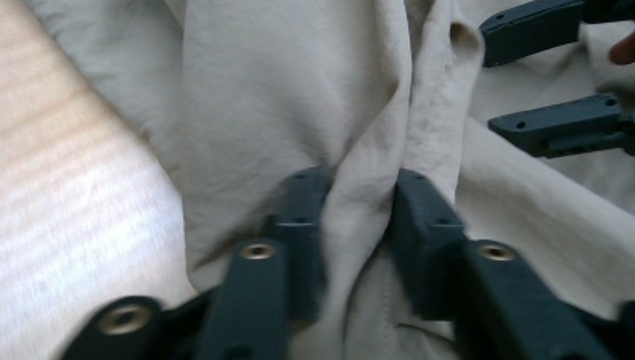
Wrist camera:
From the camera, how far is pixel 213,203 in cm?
9.6 cm
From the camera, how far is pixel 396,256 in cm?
9.0 cm
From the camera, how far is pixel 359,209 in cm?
9.3 cm
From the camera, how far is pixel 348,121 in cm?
10.6 cm
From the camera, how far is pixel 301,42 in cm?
10.4 cm
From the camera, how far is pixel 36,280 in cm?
10.1 cm
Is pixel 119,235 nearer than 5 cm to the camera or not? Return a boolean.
false
